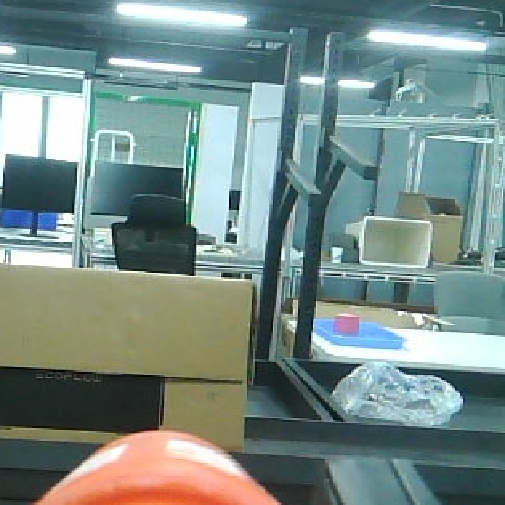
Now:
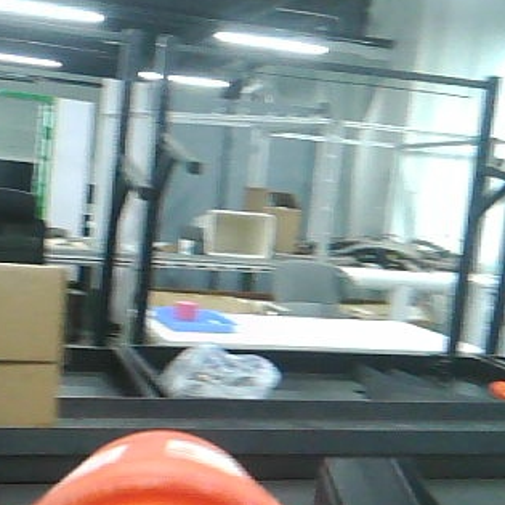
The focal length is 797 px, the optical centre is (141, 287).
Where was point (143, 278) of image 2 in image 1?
[310, 288]
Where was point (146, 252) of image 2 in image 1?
[313, 262]
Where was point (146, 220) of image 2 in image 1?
[313, 228]
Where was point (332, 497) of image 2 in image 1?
on the gripper
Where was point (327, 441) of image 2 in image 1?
out of view
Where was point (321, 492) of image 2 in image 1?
on the gripper
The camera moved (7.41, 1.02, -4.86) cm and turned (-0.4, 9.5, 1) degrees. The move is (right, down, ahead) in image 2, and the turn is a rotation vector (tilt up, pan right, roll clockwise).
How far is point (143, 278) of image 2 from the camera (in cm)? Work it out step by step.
Match in image 1: (310, 288)
Lens distortion: small
Corrected for the turn = (310, 288) rotated by (0.4, -9.5, -1) degrees = (175, 281)
Parallax in x = 175 - 143 = 32 px
Pixels from centre = 175 - 141 = 34 px
Depth = (focal length · move right - pixels from centre · move ahead) / parallax = (797 · 7.41 - 34 · (-4.86)) / 32 = (5905.77 - (-165.24)) / 32 = 6071.01 / 32 = 189.7 cm
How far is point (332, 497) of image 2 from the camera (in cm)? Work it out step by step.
Match in image 1: it moves with the camera, so can't triangulate
Estimated depth ≈ 10.0 cm
